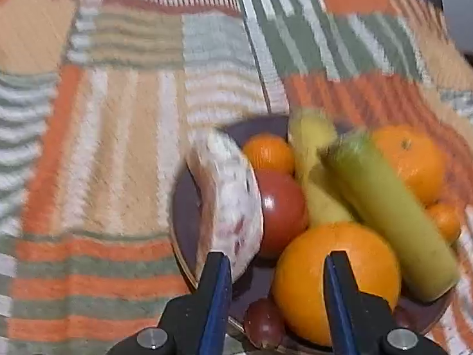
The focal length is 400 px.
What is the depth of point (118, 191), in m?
0.242
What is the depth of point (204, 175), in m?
0.203
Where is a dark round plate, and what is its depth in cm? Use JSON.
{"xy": [255, 284], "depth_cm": 21.6}
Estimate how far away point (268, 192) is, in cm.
21.3
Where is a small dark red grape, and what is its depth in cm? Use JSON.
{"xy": [262, 322], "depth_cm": 17.6}
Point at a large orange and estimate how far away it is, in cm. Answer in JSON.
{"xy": [412, 153], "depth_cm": 25.1}
